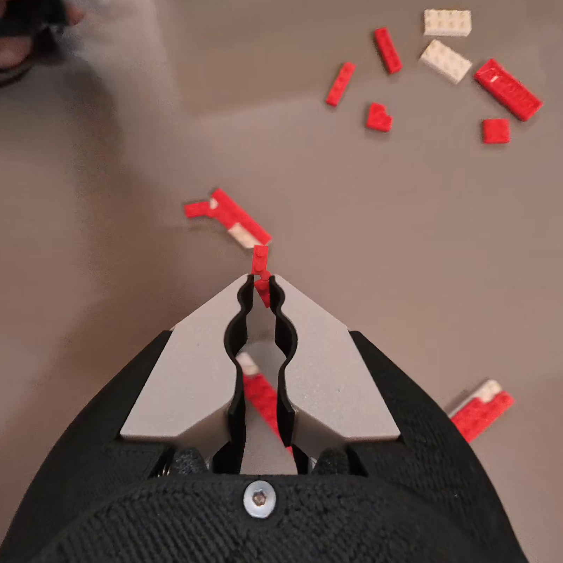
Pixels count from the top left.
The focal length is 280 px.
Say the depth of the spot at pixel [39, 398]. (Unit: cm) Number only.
16.1
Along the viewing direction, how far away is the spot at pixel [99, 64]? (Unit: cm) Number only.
20.2
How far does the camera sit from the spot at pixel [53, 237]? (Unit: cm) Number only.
17.9
